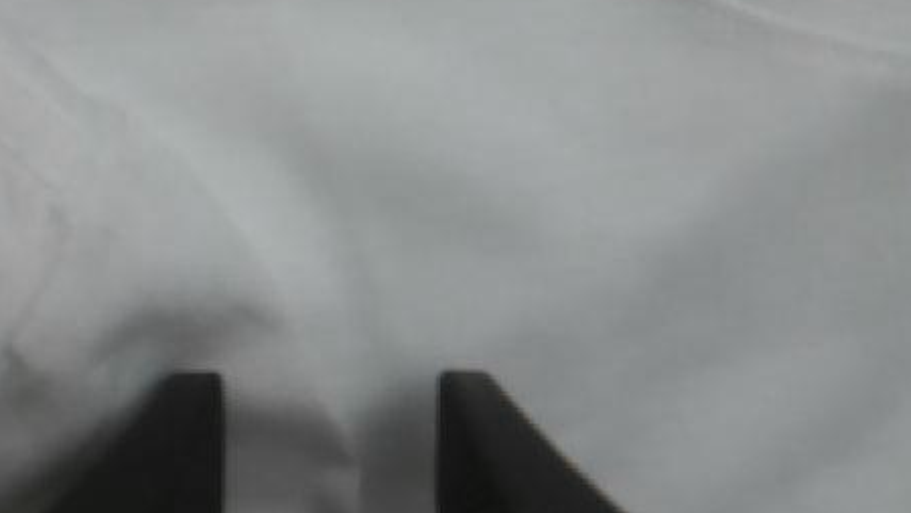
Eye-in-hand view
my fingertips and the T-shirt seen at x=500, y=47: how far apart, in centimetres? Roughly is fine. Leave out the unit. -> 6
